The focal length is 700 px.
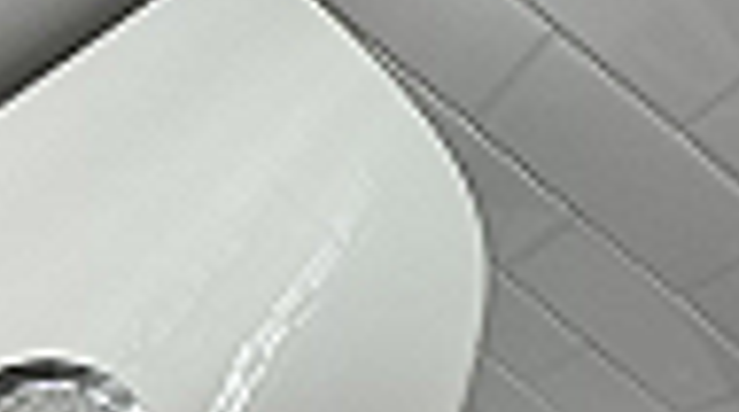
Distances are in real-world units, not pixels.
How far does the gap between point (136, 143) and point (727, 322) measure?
325 mm

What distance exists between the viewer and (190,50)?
12.53 inches

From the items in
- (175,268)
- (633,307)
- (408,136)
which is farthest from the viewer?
(633,307)

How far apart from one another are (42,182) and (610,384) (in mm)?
369

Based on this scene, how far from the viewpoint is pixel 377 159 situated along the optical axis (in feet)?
1.080

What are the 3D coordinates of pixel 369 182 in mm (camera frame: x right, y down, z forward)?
(0, -11, 320)

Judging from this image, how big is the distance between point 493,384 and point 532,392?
32 millimetres

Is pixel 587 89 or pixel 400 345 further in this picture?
pixel 587 89

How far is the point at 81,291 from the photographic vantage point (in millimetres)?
245

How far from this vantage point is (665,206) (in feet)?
1.186

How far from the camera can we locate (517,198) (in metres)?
0.412

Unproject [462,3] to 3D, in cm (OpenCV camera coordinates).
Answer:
(4.9, -10.5, 36.3)

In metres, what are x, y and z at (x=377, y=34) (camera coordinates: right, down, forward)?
(0.005, -0.098, 0.405)

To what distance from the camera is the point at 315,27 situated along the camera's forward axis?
0.357 meters

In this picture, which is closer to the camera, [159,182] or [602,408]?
[159,182]

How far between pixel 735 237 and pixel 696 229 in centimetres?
1.9

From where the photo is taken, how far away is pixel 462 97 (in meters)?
0.394

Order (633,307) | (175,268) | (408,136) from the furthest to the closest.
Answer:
(633,307) → (408,136) → (175,268)

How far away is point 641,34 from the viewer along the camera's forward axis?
1.049 ft

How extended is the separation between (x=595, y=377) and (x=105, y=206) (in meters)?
0.342

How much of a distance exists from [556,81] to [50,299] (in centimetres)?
25.3

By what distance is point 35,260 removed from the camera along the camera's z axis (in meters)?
0.245

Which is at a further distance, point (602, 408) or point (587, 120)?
point (602, 408)
